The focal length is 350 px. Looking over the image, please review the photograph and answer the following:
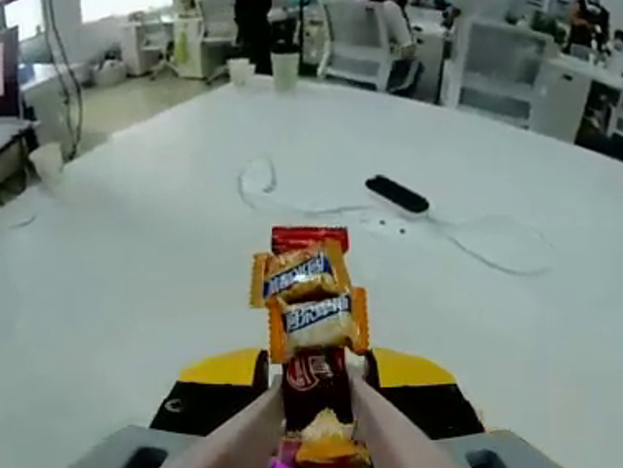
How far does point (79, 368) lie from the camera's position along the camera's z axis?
310 millimetres

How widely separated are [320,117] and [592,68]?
2.819 meters

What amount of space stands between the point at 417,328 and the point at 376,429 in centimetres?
32.0

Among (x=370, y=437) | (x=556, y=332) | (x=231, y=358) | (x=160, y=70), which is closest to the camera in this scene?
(x=370, y=437)

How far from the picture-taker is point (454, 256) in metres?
0.456

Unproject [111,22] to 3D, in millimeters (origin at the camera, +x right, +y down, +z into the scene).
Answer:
(-2761, -2752, 3487)

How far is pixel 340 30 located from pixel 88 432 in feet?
7.177

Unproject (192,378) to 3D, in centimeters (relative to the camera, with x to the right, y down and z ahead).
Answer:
(-3.3, 4.1, 8.8)

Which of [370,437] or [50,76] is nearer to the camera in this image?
[370,437]

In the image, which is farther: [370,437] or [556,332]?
[556,332]

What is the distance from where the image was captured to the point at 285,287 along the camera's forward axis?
0.138 meters

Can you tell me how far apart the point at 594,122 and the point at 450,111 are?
2279 mm

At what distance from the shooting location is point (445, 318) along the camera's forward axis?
37.8 cm

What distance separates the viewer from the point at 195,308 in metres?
0.391

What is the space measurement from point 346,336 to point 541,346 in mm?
349

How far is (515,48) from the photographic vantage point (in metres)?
1.226

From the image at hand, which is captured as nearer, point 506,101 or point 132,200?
point 132,200

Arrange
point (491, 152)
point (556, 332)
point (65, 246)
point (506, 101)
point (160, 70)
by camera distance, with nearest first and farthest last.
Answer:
point (556, 332) < point (65, 246) < point (491, 152) < point (506, 101) < point (160, 70)

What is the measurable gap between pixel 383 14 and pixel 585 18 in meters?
2.615

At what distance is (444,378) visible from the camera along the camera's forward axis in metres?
0.086

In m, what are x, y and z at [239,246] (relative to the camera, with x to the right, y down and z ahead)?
(-0.098, 0.018, 0.474)

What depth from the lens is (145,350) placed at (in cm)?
34.2

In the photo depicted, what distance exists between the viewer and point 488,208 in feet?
1.762
